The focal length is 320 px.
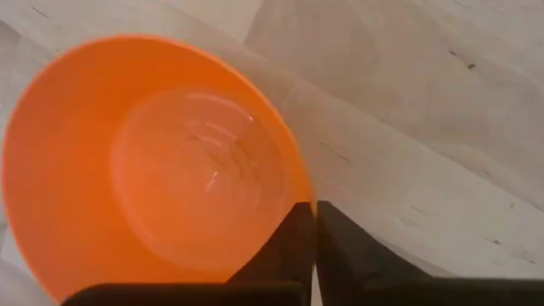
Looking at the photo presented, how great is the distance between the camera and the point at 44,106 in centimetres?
12.3

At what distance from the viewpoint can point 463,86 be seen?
12.1cm

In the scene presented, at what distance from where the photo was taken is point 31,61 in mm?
173

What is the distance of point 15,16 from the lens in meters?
0.171

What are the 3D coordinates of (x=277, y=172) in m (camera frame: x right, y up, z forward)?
(0.003, -0.009, 0.141)

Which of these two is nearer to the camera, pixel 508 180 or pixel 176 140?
pixel 508 180

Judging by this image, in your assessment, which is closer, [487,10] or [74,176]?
[487,10]

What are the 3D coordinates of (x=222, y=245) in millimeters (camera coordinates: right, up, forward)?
(-24, -44, 153)

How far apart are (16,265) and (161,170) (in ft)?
0.450

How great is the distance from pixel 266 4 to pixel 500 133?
0.352ft

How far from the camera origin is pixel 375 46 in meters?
0.127

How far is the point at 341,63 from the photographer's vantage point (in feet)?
0.432

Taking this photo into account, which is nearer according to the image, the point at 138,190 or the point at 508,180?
the point at 508,180

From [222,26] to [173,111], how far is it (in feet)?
0.142

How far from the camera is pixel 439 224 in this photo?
5.27 inches

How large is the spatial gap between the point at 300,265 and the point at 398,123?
88mm

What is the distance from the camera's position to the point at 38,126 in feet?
0.411

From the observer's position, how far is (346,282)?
0.217 ft

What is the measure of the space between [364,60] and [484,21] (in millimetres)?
44

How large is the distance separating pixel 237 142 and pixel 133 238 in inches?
2.73

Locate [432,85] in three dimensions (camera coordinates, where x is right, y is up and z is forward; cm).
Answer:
(6.3, 2.7, 12.4)
